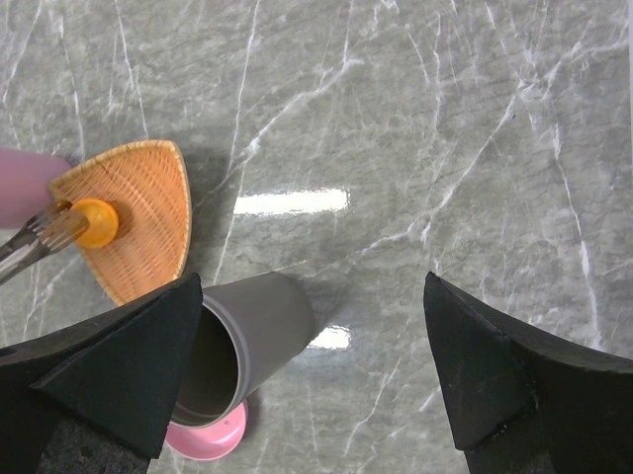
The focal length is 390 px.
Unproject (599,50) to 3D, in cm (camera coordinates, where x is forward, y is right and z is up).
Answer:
(34.3, 24.6, 16.4)

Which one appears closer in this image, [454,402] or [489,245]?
[454,402]

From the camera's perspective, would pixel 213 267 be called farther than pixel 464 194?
Yes

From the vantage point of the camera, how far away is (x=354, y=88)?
412 millimetres

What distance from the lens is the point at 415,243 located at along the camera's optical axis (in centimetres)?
39.8

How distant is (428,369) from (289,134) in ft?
0.96

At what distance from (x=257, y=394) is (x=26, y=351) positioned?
1.374ft

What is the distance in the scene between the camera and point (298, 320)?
1.292 ft

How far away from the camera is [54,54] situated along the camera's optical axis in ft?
1.78

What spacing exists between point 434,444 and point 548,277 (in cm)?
20.4

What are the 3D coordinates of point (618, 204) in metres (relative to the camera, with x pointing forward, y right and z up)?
(0.342, 0.262, 0.027)

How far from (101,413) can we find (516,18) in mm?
435

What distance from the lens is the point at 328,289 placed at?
42.8cm

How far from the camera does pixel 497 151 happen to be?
14.61 inches

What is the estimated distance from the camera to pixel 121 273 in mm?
499

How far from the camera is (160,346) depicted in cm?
11.4

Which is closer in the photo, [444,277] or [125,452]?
[125,452]

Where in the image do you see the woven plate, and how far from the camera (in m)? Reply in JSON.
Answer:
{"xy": [149, 197], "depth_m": 0.486}
